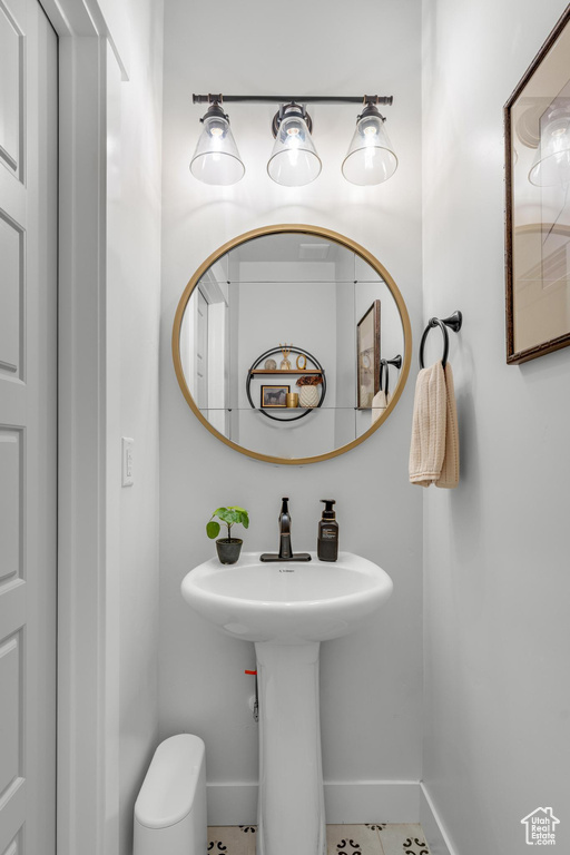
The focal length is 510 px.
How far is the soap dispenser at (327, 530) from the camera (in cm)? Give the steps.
Edges: (330, 499), (326, 562)
True size: about 19.0 cm
Size in the image = sqrt((330 - 326)^2 + (562 - 499)^2) = 63 px
Distance from the camera = focal length * true size / size in the image = 510 * 19.0 / 63 = 153.8 cm
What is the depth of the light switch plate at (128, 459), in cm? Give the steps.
Edges: (128, 437), (128, 487)
True size: about 12.1 cm
Size in the image = 487 - 437 = 50 px
Distance from the camera = focal length * true size / size in the image = 510 * 12.1 / 50 = 123.4 cm
